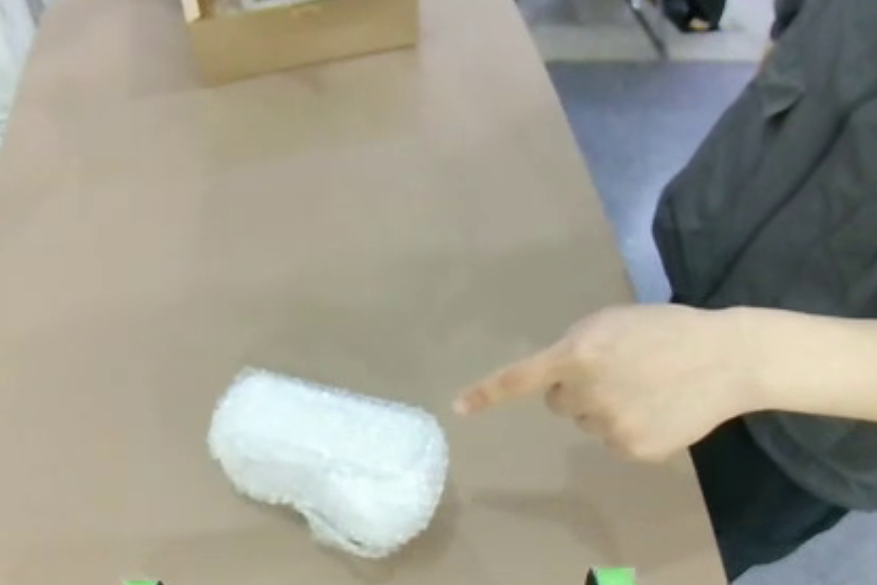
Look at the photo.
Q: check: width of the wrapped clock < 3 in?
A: no
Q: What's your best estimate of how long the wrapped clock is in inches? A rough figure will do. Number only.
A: 6
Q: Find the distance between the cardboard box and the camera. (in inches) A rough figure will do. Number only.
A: 30
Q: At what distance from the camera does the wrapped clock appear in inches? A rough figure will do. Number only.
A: 19
